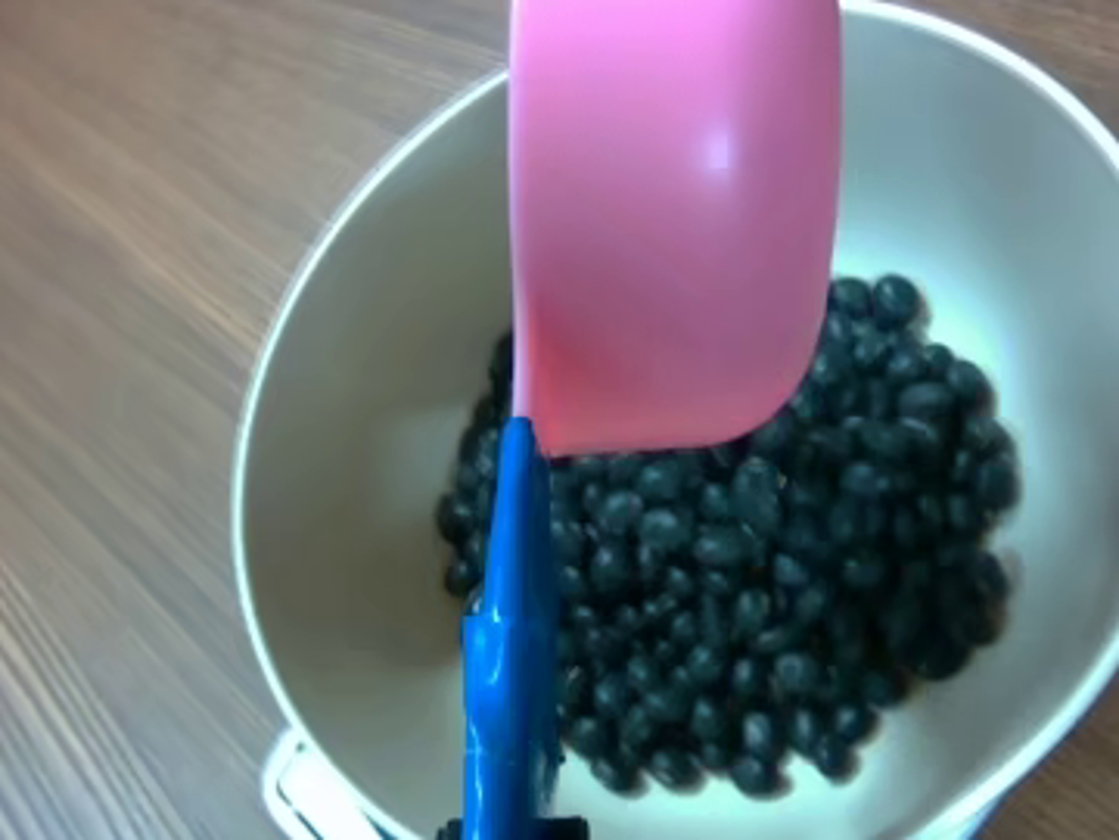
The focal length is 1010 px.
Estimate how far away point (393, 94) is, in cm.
37.4
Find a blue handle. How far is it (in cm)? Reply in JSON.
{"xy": [511, 623], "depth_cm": 8.9}
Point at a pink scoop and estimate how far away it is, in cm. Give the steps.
Pixel: (669, 60)
Edge pixels: (511, 211), (834, 211)
Apparent size = 834 - 511 = 323 px
Actual size: about 3.6 cm
Distance from the camera = focal length * actual size / apparent size = 1010 * 3.6 / 323 = 11.3 cm
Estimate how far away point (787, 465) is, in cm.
20.6
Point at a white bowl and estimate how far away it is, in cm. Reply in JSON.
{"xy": [996, 197], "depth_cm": 18.1}
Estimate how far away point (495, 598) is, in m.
0.091
